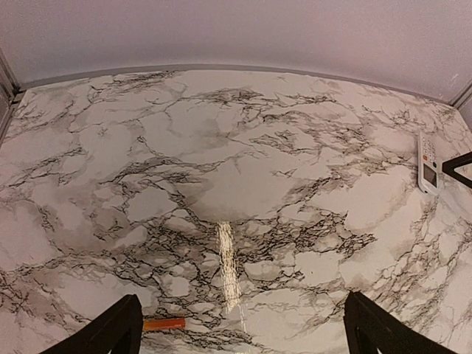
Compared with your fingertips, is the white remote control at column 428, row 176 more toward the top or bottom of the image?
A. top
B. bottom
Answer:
A
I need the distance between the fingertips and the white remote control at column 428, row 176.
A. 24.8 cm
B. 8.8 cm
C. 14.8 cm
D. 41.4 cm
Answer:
D
